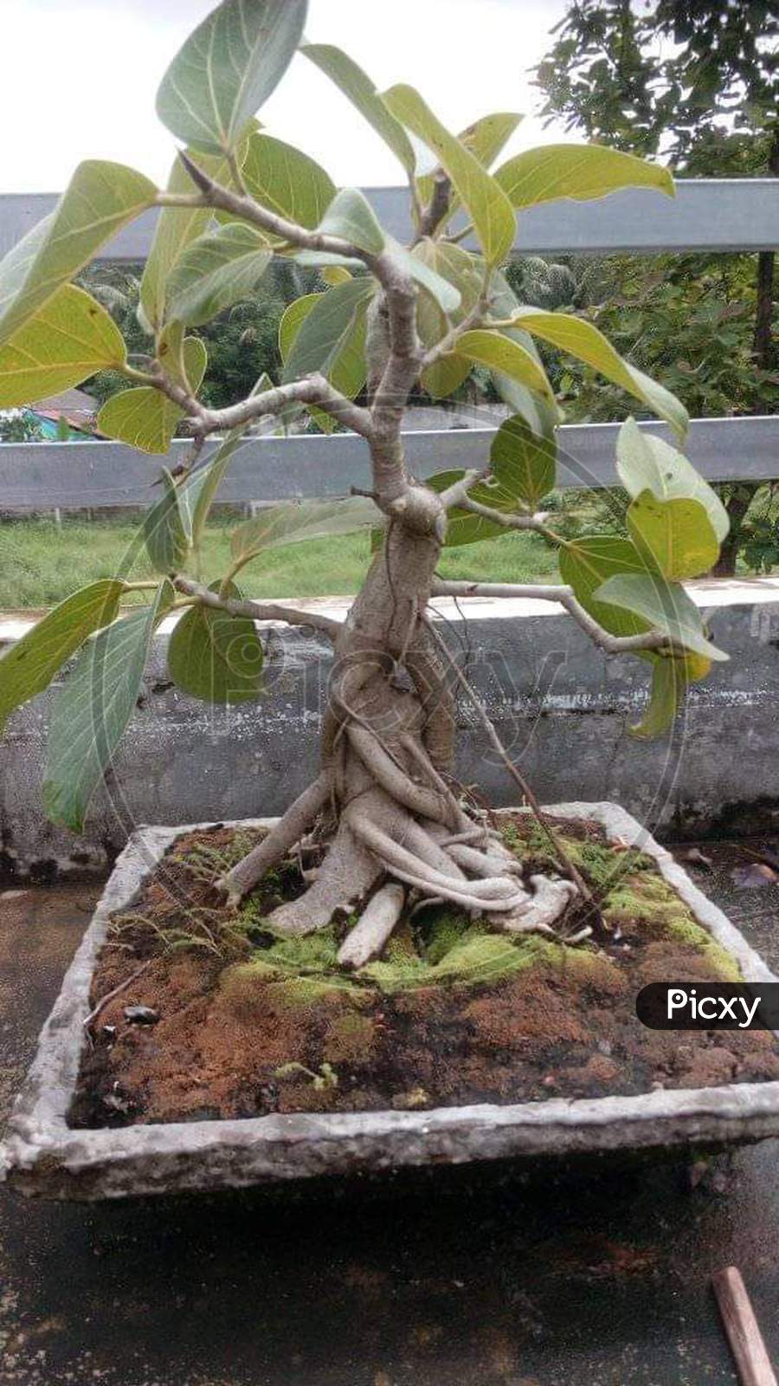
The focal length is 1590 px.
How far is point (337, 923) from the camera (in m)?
0.967
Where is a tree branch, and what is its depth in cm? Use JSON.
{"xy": [567, 605], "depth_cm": 94.4}
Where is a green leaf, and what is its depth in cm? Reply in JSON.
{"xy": [96, 711], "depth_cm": 82.8}
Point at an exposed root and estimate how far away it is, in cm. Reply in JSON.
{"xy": [274, 843], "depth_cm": 99.9}
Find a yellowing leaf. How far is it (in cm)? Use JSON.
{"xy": [603, 360], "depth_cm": 76.0}
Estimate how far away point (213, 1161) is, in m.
0.796
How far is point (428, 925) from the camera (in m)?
0.981
